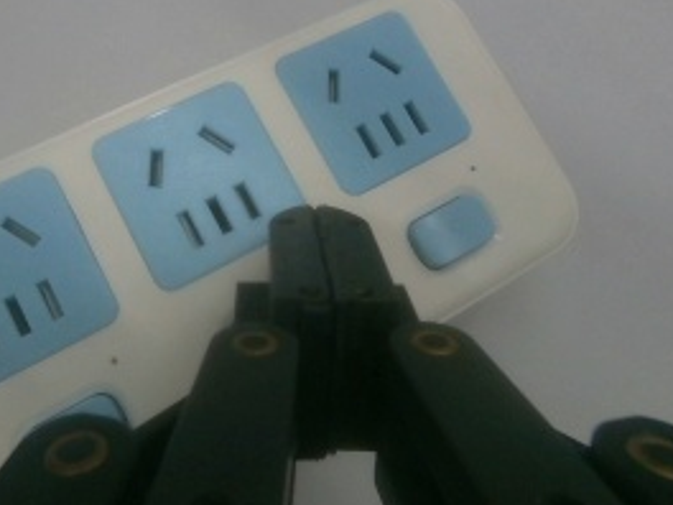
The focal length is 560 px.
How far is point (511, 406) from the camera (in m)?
0.06
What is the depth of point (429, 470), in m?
0.06
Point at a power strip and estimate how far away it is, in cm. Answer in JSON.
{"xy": [26, 294], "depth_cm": 10.2}
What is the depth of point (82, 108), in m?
0.14
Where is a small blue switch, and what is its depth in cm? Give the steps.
Pixel: (449, 230)
Edges: (438, 206), (466, 255)
Apparent size = √((466 − 438)² + (255 − 206)²) = 56 px
Physical size ≈ 1.1 cm
Distance from the camera = focal length × physical size / apparent size = 560 × 1.1 / 56 = 11.0 cm
